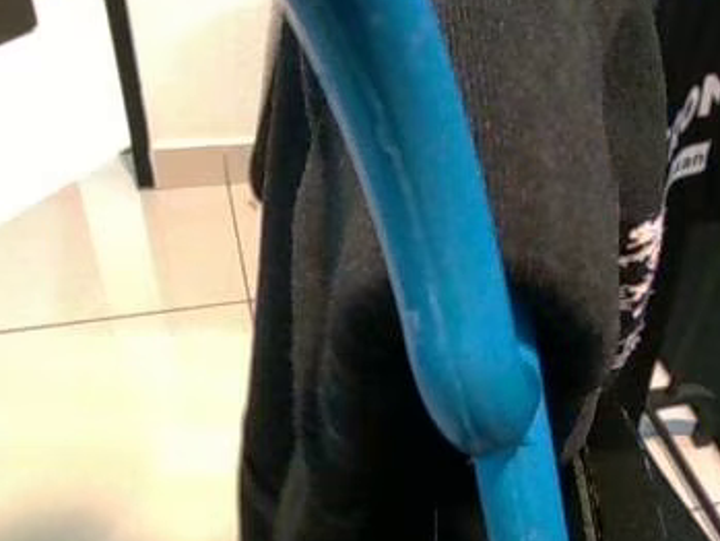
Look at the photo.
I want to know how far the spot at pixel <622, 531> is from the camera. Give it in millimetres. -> 72 millimetres
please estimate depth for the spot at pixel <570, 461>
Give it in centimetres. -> 7.6 centimetres
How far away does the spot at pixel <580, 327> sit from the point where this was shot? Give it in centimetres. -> 7.2 centimetres
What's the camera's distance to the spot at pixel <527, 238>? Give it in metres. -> 0.071 metres
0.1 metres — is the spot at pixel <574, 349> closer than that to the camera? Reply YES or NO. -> YES
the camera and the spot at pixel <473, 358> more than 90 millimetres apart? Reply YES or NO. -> NO
